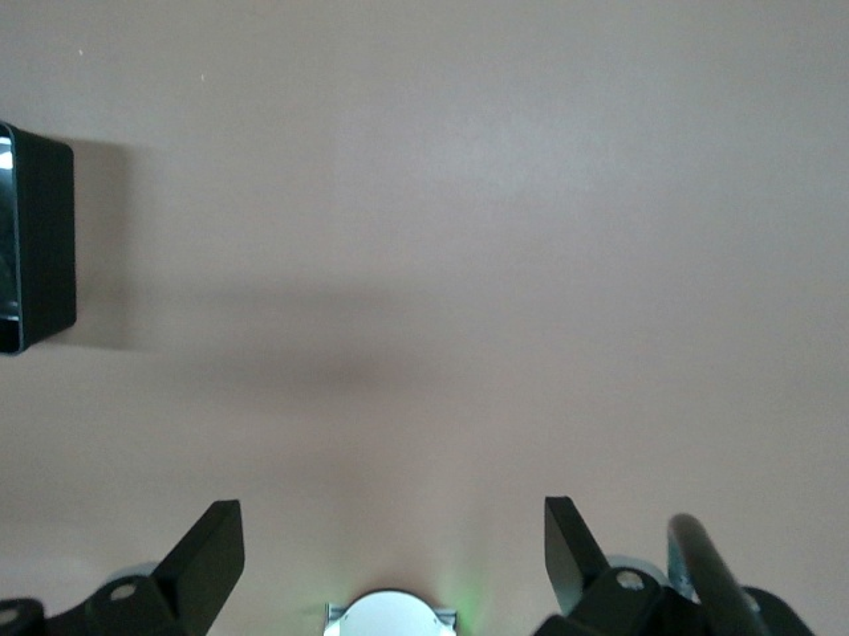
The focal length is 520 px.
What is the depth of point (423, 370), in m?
0.659
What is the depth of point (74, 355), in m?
0.656
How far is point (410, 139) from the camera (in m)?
0.600
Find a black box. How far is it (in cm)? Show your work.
Position in the image: (36, 164)
Endpoints: (38, 137), (38, 341)
Size in pixels = 341 - 137 = 204 px
Real size ≈ 22.0 cm
Depth = focal length · real size / size in pixels = 520 · 22.0 / 204 = 56.1 cm
